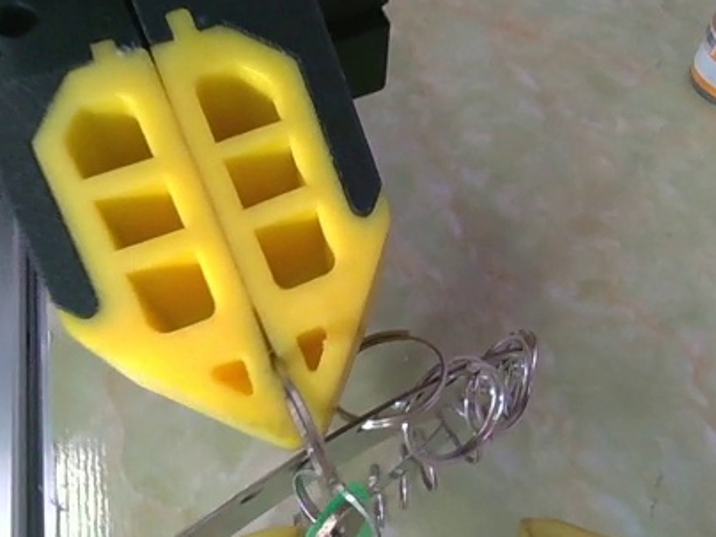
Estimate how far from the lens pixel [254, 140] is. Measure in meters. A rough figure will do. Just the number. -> 0.10
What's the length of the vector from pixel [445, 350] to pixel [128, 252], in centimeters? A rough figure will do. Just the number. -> 21
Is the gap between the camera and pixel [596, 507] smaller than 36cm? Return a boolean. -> True
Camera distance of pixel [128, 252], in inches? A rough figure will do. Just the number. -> 4
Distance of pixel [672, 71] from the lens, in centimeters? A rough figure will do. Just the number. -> 41
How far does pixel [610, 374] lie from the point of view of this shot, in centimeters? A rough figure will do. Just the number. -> 29
